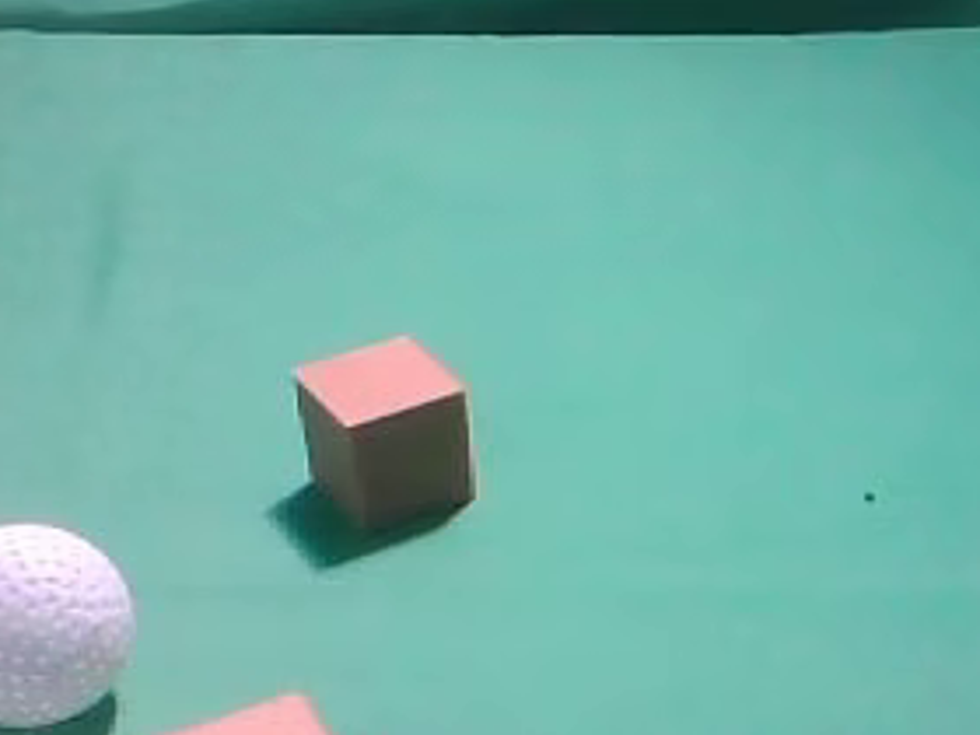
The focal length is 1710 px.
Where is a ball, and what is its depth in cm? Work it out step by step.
Position in the image: (26, 621)
Edges: (28, 523), (28, 729)
Span in pixels = 729 - 523 = 206 px
True span ≈ 4.0 cm
Distance from the camera = focal length × true span / span in pixels = 1710 × 4.0 / 206 = 33.2 cm
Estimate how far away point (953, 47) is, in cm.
65.4
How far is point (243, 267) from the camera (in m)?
0.513
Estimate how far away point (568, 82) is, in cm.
62.9
